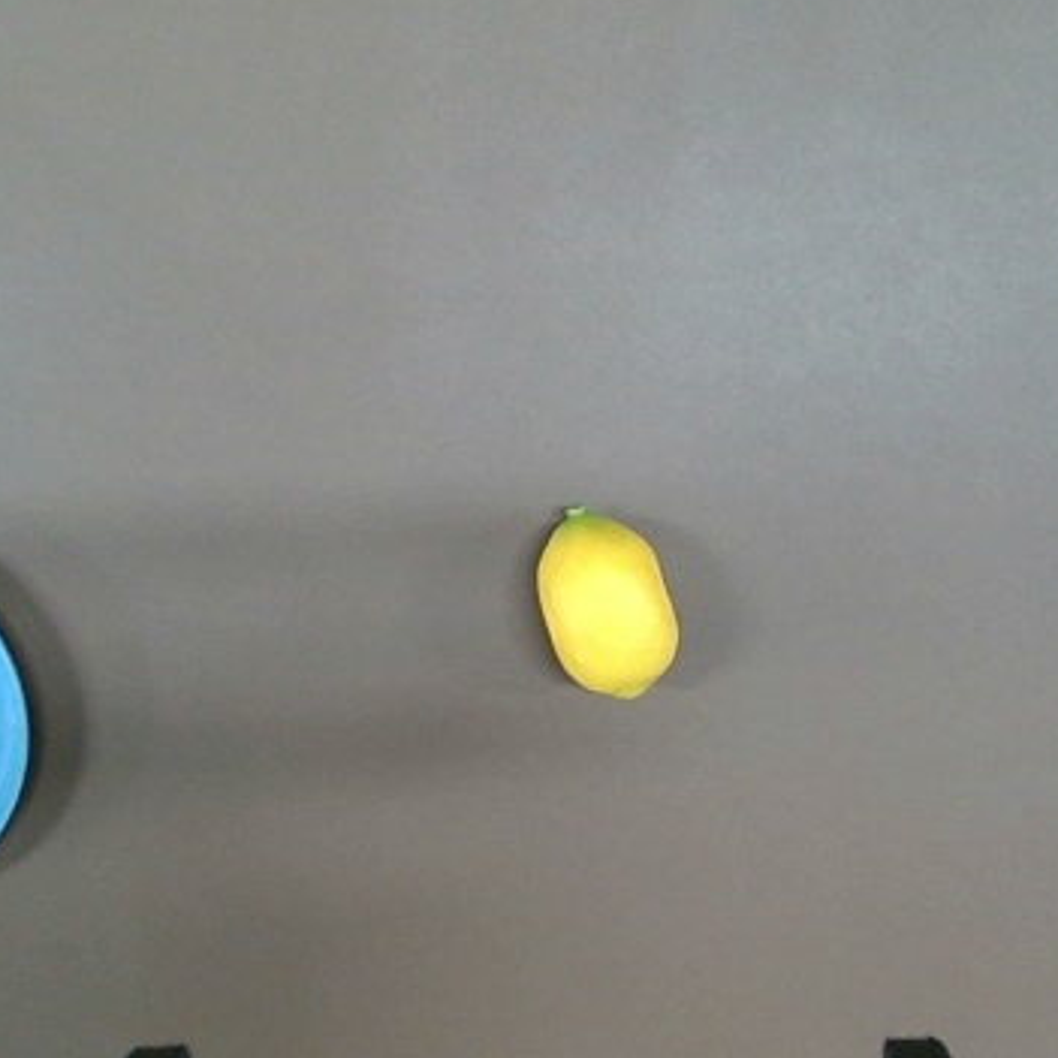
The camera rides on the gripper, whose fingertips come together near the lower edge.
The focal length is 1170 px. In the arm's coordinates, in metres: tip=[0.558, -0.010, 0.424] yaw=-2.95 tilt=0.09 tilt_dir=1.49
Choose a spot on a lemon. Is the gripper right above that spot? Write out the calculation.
Lemon: pixel (601, 583)
Spot straight below the gripper: (606, 600)
Gap right in the image: about -0.003 m
Gap up in the image: about 0.008 m
Image right, in the arm's axes = (cos(yaw), sin(yaw)) = (cos(-2.95), sin(-2.95)) = (-0.982, -0.190)
Image up, in the arm's axes = (-sin(yaw), cos(yaw)) = (0.190, -0.982)
Move = gap right * image right + gap up * image up = -0.003 * (-0.982, -0.190) + 0.008 * (0.190, -0.982) = (0.004, -0.007) m
Goal = tip + move = (0.558, -0.010) + (0.004, -0.007) = (0.562, -0.017) m
Length of the move = sqrt(0.004^2 + (-0.007)^2) = 0.008 m
Lined up (within 0.02 m)? 0.008 < 0.02, so yes
